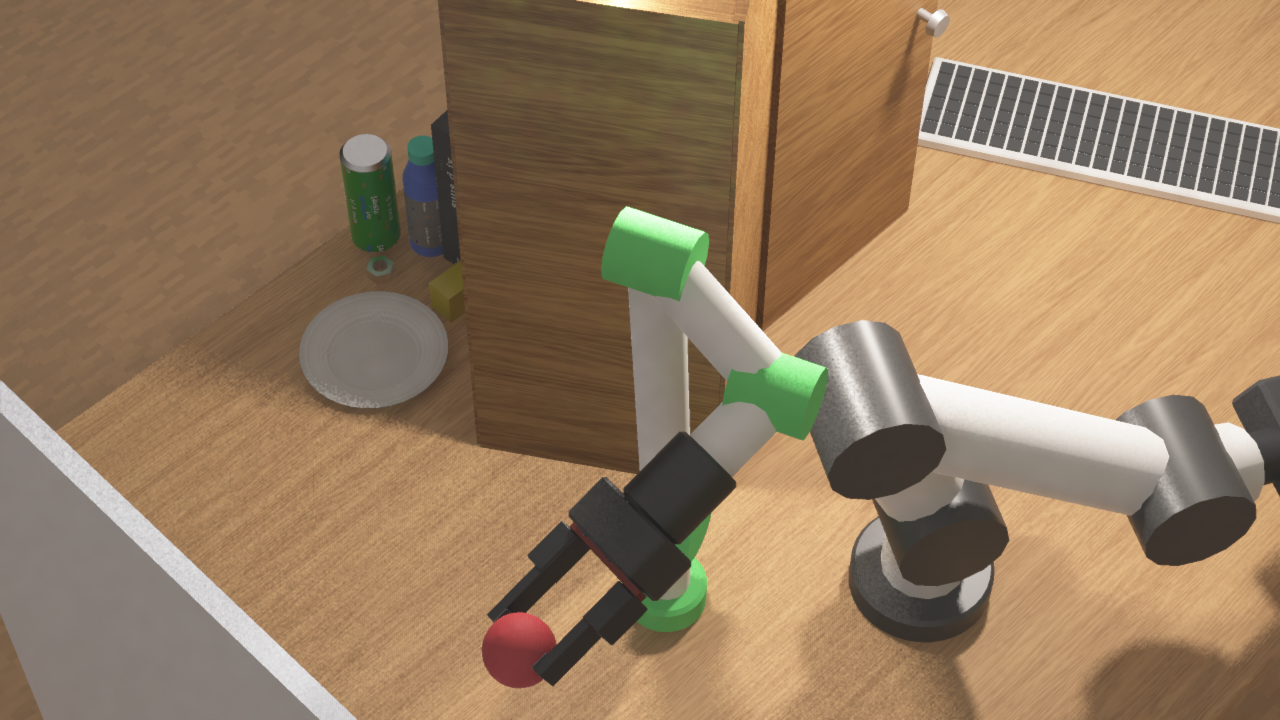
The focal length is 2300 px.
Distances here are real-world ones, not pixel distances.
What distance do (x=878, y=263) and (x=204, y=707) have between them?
87.0cm

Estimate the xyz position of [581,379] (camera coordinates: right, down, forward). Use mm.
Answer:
(-55, 18, 2167)

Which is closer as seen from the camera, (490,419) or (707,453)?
(707,453)

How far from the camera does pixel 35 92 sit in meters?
3.90

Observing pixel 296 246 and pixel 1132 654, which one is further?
pixel 296 246

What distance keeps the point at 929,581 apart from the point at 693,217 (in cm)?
40.8

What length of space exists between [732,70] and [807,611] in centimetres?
59.7

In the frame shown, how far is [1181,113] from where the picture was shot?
255.2cm

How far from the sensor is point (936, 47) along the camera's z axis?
8.657 feet

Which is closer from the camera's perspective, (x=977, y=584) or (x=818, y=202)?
(x=977, y=584)

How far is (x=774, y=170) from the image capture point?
2.19m

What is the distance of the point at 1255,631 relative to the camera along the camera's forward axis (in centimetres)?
216.2

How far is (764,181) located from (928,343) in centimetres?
29.5

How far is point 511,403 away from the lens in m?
2.22

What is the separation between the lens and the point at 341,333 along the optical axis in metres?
2.37

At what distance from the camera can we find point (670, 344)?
1799 mm

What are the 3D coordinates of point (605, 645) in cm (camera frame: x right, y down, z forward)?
(-3.2, 26.6, 215.0)
